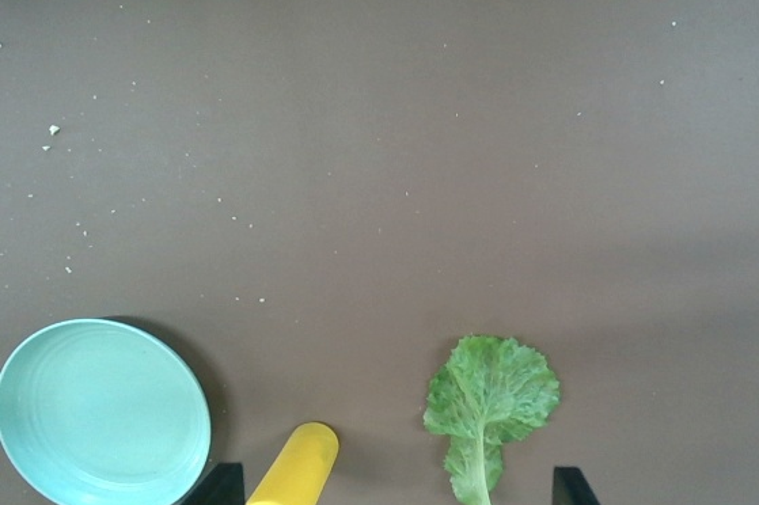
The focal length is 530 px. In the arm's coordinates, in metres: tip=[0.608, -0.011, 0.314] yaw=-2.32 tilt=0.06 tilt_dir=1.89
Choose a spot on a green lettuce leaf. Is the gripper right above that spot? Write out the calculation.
Green lettuce leaf: pixel (486, 401)
Spot straight below the gripper: (432, 295)
Offset right in the picture ~ 0.048 m
Offset up in the picture ~ -0.094 m
Picture right, in the arm's axes = (cos(yaw), sin(yaw)) = (cos(-2.32), sin(-2.32)) = (-0.681, -0.732)
Picture up, in the arm's axes = (-sin(yaw), cos(yaw)) = (0.732, -0.681)
Move = offset right * picture right + offset up * picture up = 0.048 * (-0.681, -0.732) + (-0.094) * (0.732, -0.681) = (-0.101, 0.029) m
New position = tip + move = (0.608, -0.011) + (-0.101, 0.029) = (0.507, 0.018) m
Length of the move = sqrt((-0.101)**2 + 0.029**2) = 0.105 m
Lined up (within 0.02 m)? 0.105 >= 0.02, so no
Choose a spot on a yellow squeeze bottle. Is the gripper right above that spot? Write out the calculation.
Yellow squeeze bottle: pixel (288, 496)
Spot straight below the gripper: (432, 295)
Offset right in the picture ~ -0.104 m
Offset up in the picture ~ -0.125 m
Picture right, in the arm's axes = (cos(yaw), sin(yaw)) = (cos(-2.32), sin(-2.32)) = (-0.681, -0.732)
Picture up, in the arm's axes = (-sin(yaw), cos(yaw)) = (0.732, -0.681)
Move = offset right * picture right + offset up * picture up = -0.104 * (-0.681, -0.732) + (-0.125) * (0.732, -0.681) = (-0.021, 0.161) m
New position = tip + move = (0.608, -0.011) + (-0.021, 0.161) = (0.587, 0.150) m
Length of the move = sqrt((-0.021)**2 + 0.161**2) = 0.162 m
Lined up (within 0.02 m)? 0.162 >= 0.02, so no
